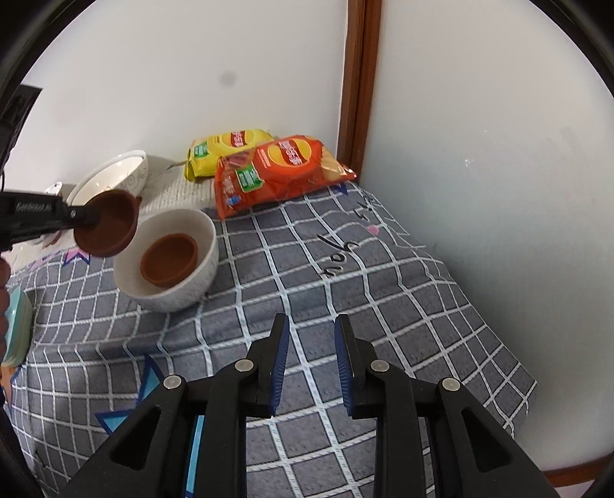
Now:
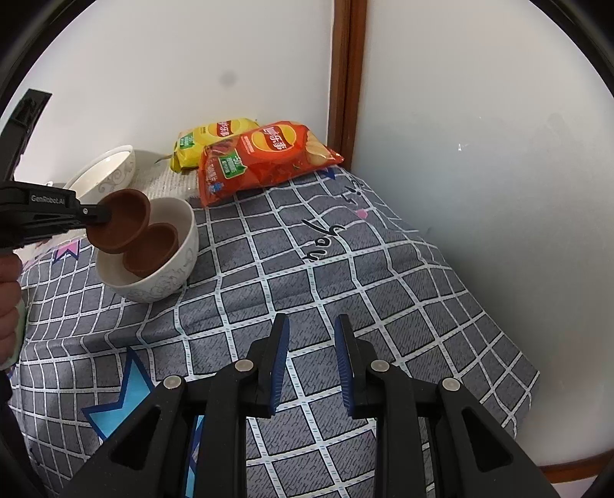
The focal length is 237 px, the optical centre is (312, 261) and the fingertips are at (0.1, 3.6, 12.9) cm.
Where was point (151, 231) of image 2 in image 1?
[168, 241]
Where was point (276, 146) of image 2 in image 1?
[292, 161]
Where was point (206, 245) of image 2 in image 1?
[223, 257]
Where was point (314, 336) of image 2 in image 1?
[330, 347]
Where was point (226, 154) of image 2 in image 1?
[243, 167]
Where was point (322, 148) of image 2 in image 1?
[336, 164]
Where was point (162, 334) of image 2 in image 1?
[182, 344]
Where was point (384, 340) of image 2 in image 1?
[395, 351]
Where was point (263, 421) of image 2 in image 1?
[281, 426]
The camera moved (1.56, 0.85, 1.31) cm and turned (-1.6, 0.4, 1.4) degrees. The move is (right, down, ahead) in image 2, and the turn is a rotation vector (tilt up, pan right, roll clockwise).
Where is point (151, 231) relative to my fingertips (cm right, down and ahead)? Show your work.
Match in image 1: (168, 241)
Lens distortion: too large to triangulate
Depth by eye ≈ 21.4 cm
Right of the camera ≈ -17.6 cm
Down from the camera ≈ -3.2 cm
From the fingertips = (right, down, depth) - fingertips = (-17.6, -3.2, 21.4) - (0.1, 3.6, 12.9) = (-17.7, -6.8, 8.5) cm
Is that point where the fingertips would close? no
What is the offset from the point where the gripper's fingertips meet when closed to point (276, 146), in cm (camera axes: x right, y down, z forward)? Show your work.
Match in image 1: (292, 161)
Lens distortion: too large to triangulate
Depth by eye ≈ 29.4 cm
Right of the camera ≈ -4.8 cm
Down from the camera ≈ -15.7 cm
From the fingertips = (right, down, depth) - fingertips = (-4.8, -15.7, 29.4) - (0.1, 3.6, 12.9) = (-4.9, -19.3, 16.5) cm
Is that point where the fingertips would close? no
